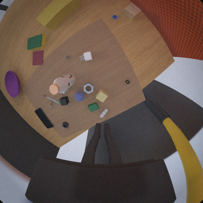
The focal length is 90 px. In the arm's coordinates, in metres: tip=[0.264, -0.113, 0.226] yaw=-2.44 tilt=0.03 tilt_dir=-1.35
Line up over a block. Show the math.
Block: at (101, 95)
Where the gripper would land: (102, 88)
Error right in the picture ≈ -0.002 m
Error up in the picture ≈ -0.021 m
Picture right, in the arm's axes = (cos(yaw), sin(yaw)) = (cos(-2.44), sin(-2.44)) = (-0.764, -0.645)
Picture up, in the arm's axes = (-sin(yaw), cos(yaw)) = (0.645, -0.764)
Move = error right * picture right + error up * picture up = -0.002 * (-0.764, -0.645) + (-0.021) * (0.645, -0.764) = (-0.012, 0.017) m
Target = tip + move = (0.264, -0.113) + (-0.012, 0.017) = (0.252, -0.096) m
Distance to move = sqrt((-0.012)^2 + 0.017^2) = 0.021 m
Lined up before moving (within 0.02 m)? 0.021 >= 0.02, so no
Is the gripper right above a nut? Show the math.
Nut: at (88, 90)
Where the gripper would land: (102, 88)
Error right in the picture ≈ -0.057 m
Error up in the picture ≈ -0.009 m
Picture right, in the arm's axes = (cos(yaw), sin(yaw)) = (cos(-2.44), sin(-2.44)) = (-0.764, -0.645)
Picture up, in the arm's axes = (-sin(yaw), cos(yaw)) = (0.645, -0.764)
Move = error right * picture right + error up * picture up = -0.057 * (-0.764, -0.645) + (-0.009) * (0.645, -0.764) = (0.038, 0.044) m
Target = tip + move = (0.264, -0.113) + (0.038, 0.044) = (0.302, -0.069) m
Distance to move = sqrt(0.038^2 + 0.044^2) = 0.058 m
Lined up (within 0.02 m)? 0.058 >= 0.02, so no
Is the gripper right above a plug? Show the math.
Plug: at (103, 113)
Where the gripper would land: (102, 88)
Error right in the picture ≈ 0.008 m
Error up in the picture ≈ -0.116 m
Picture right, in the arm's axes = (cos(yaw), sin(yaw)) = (cos(-2.44), sin(-2.44)) = (-0.764, -0.645)
Picture up, in the arm's axes = (-sin(yaw), cos(yaw)) = (0.645, -0.764)
Move = error right * picture right + error up * picture up = 0.008 * (-0.764, -0.645) + (-0.116) * (0.645, -0.764) = (-0.081, 0.083) m
Target = tip + move = (0.264, -0.113) + (-0.081, 0.083) = (0.183, -0.030) m
Distance to move = sqrt((-0.081)^2 + 0.083^2) = 0.116 m
Lined up (within 0.02 m)? 0.116 >= 0.02, so no
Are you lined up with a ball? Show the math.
Ball: at (79, 96)
Where the gripper would land: (102, 88)
Error right in the picture ≈ -0.090 m
Error up in the picture ≈ -0.022 m
Picture right, in the arm's axes = (cos(yaw), sin(yaw)) = (cos(-2.44), sin(-2.44)) = (-0.764, -0.645)
Picture up, in the arm's axes = (-sin(yaw), cos(yaw)) = (0.645, -0.764)
Move = error right * picture right + error up * picture up = -0.090 * (-0.764, -0.645) + (-0.022) * (0.645, -0.764) = (0.055, 0.075) m
Target = tip + move = (0.264, -0.113) + (0.055, 0.075) = (0.319, -0.038) m
Distance to move = sqrt(0.055^2 + 0.075^2) = 0.093 m
Lined up (within 0.02 m)? 0.093 >= 0.02, so no
